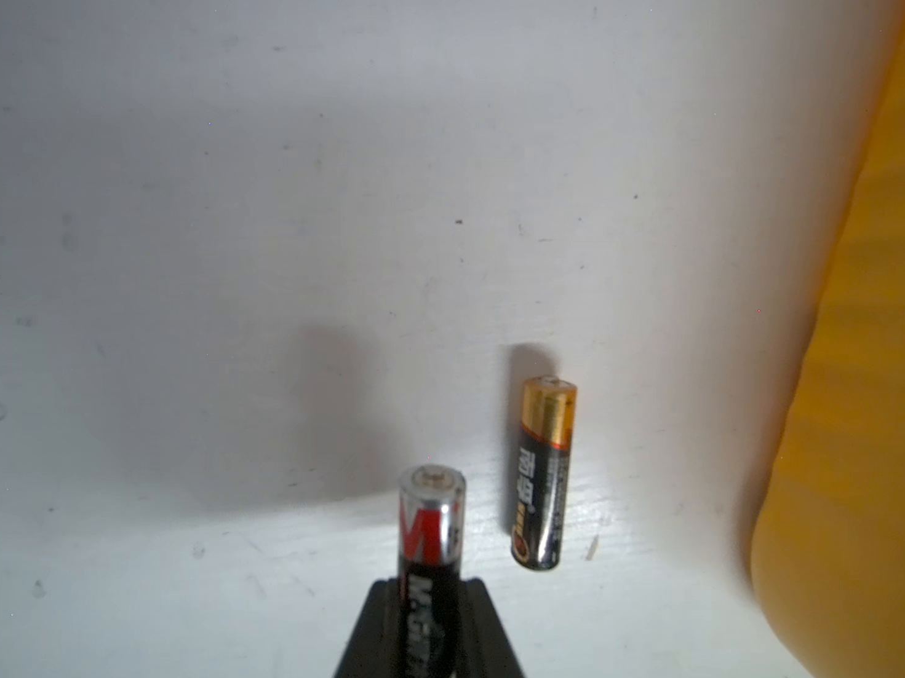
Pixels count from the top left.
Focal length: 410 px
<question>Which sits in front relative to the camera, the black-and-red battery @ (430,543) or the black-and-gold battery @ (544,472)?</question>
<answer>the black-and-red battery</answer>
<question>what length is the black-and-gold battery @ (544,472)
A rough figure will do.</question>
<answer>5 cm</answer>
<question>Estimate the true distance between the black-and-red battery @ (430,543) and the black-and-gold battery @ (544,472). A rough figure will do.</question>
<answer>4 cm</answer>
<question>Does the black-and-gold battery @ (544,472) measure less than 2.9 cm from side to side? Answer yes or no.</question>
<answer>yes</answer>
